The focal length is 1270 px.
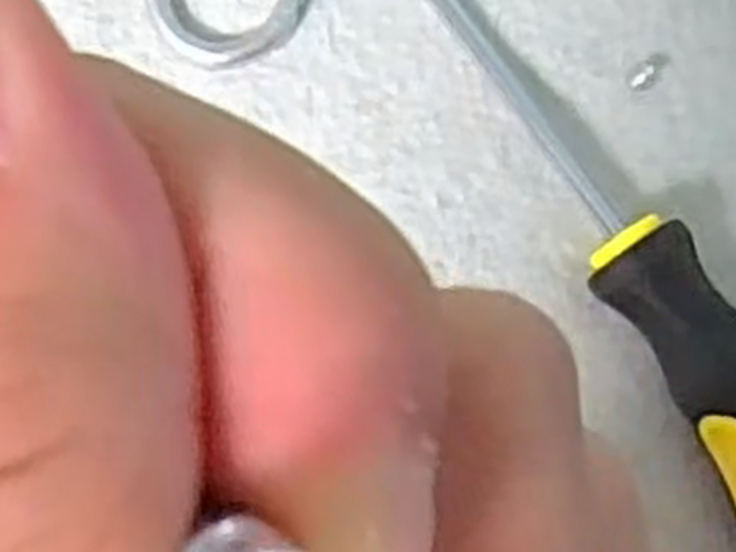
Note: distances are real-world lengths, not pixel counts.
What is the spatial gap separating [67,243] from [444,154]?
0.24 meters

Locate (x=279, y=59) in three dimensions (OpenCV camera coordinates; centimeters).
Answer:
(-2.1, -5.1, 30.1)

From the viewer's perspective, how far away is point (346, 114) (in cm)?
29.8

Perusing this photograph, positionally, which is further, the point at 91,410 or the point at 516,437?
the point at 516,437

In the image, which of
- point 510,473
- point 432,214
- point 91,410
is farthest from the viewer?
point 432,214

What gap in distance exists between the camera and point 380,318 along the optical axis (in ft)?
0.21

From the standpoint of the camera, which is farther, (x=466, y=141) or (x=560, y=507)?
(x=466, y=141)

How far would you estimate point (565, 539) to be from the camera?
0.259ft

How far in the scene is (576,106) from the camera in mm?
304

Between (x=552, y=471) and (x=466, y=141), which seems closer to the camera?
(x=552, y=471)

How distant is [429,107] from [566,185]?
0.04 meters

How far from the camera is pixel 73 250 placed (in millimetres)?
59

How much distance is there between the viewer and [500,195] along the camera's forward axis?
0.982 feet

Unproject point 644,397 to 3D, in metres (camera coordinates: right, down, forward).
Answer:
(0.062, 0.028, 0.295)

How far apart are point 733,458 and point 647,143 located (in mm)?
76

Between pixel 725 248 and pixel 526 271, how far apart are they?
0.152ft

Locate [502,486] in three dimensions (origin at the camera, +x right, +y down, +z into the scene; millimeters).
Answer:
(8, 13, 77)

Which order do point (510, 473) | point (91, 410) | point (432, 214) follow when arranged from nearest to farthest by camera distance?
point (91, 410)
point (510, 473)
point (432, 214)

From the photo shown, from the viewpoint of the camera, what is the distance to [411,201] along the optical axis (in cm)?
29.7

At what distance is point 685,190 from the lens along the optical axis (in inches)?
11.94

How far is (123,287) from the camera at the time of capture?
6.0cm

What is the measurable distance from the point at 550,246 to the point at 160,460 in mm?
246

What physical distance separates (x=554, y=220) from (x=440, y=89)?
4.0cm
